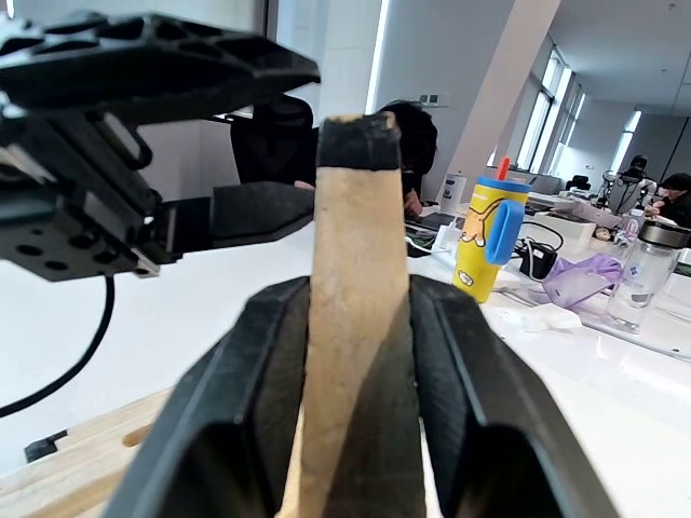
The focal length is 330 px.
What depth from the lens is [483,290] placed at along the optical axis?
1.859 ft

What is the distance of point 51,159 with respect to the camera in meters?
0.106

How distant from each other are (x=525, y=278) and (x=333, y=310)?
30.94 inches

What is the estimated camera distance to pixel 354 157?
99 millimetres

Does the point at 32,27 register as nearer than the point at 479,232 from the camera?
Yes

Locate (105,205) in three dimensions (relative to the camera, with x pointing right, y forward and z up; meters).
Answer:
(-0.091, 0.123, 0.026)

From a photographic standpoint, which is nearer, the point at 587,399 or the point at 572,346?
the point at 587,399

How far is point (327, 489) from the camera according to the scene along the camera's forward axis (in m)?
0.074

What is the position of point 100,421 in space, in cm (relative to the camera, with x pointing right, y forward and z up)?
(-16.7, 22.0, -9.8)

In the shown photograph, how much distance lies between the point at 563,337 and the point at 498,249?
0.168 metres

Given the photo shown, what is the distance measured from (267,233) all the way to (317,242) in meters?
0.052

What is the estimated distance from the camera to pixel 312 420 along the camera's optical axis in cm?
7.7

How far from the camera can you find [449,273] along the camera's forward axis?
0.705 m

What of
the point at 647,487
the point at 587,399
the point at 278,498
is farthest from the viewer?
the point at 587,399

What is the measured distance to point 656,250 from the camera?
0.522 metres

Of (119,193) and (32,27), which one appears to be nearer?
(32,27)

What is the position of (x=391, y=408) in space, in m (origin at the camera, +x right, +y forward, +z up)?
(0.010, 0.077, -0.031)

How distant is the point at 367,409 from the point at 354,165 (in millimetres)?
68

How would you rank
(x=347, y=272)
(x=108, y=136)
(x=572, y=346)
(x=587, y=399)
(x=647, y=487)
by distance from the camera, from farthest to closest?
1. (x=572, y=346)
2. (x=587, y=399)
3. (x=647, y=487)
4. (x=108, y=136)
5. (x=347, y=272)

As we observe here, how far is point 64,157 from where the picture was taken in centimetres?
10.9

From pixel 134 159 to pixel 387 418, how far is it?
13.7cm

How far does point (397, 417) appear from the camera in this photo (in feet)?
0.250

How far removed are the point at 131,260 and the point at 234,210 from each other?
0.045 m
